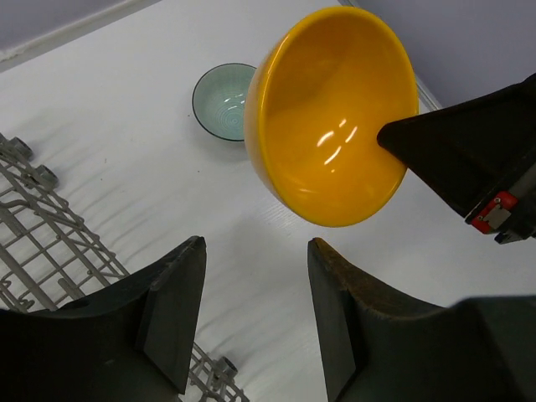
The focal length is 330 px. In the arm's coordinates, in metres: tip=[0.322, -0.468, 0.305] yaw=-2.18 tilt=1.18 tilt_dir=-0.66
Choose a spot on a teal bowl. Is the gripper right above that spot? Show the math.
Teal bowl: pixel (219, 98)
Spot straight below the gripper: (240, 280)
Gap right in the picture ≈ -0.034 m
Gap up in the picture ≈ 0.241 m
Picture right, in the arm's axes = (cos(yaw), sin(yaw)) = (cos(-2.18), sin(-2.18)) = (-0.572, -0.820)
Picture up, in the arm's axes = (-sin(yaw), cos(yaw)) = (0.820, -0.572)
Move = gap right * picture right + gap up * picture up = -0.034 * (-0.572, -0.820) + 0.241 * (0.820, -0.572) = (0.217, -0.110) m
Target = tip + move = (0.322, -0.468) + (0.217, -0.110) = (0.539, -0.578) m
Length of the move = sqrt(0.217^2 + (-0.110)^2) = 0.243 m
Lined up (within 0.02 m)? 0.243 >= 0.02, so no
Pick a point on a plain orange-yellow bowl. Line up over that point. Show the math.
Plain orange-yellow bowl: pixel (336, 79)
Spot straight below the gripper: (240, 280)
Gap right in the picture ≈ 0.051 m
Gap up in the picture ≈ 0.107 m
Picture right, in the arm's axes = (cos(yaw), sin(yaw)) = (cos(-2.18), sin(-2.18)) = (-0.572, -0.820)
Picture up, in the arm's axes = (-sin(yaw), cos(yaw)) = (0.820, -0.572)
Move = gap right * picture right + gap up * picture up = 0.051 * (-0.572, -0.820) + 0.107 * (0.820, -0.572) = (0.059, -0.103) m
Target = tip + move = (0.322, -0.468) + (0.059, -0.103) = (0.381, -0.571) m
Length of the move = sqrt(0.059^2 + (-0.103)^2) = 0.119 m
Lined up to begin with (within 0.02 m)? 0.119 >= 0.02, so no
